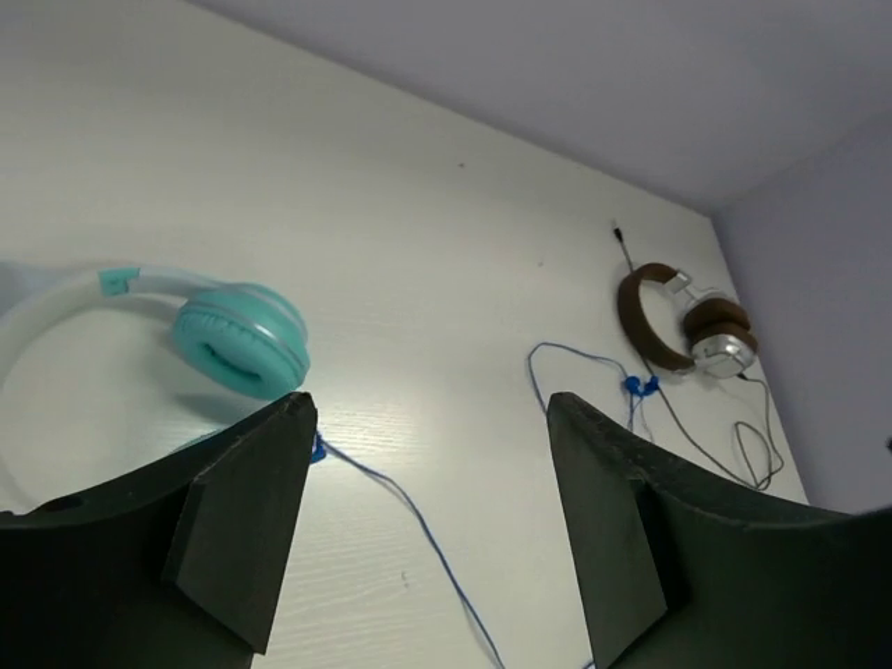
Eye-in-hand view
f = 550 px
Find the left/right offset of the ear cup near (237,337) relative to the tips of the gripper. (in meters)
left 0.124 meters

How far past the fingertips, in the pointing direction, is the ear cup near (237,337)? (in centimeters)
about 13.1 centimeters

